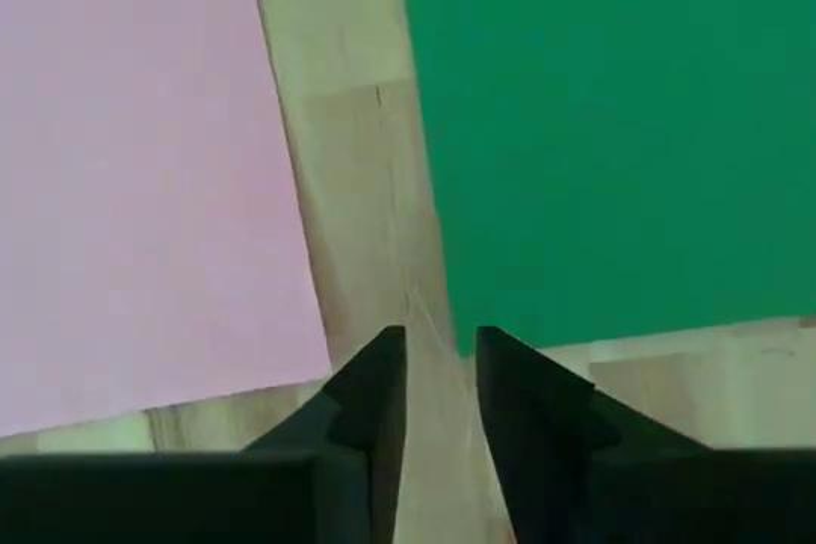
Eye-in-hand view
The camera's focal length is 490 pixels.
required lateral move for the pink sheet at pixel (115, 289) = left
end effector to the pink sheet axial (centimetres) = 7.9
